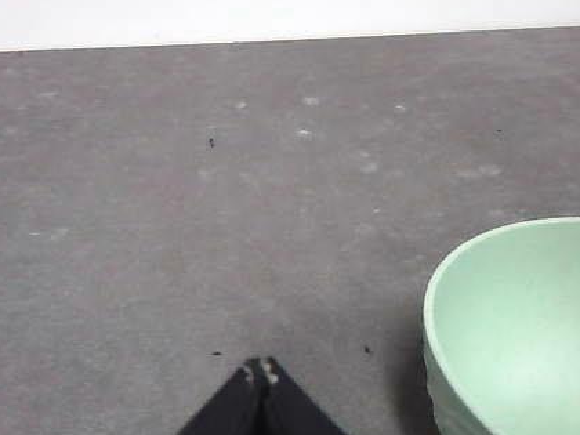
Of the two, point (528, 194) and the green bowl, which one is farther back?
Point (528, 194) is farther.

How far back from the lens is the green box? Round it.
I can't find the green box in this picture.

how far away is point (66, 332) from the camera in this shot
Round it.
It's roughly 31 cm from the lens.

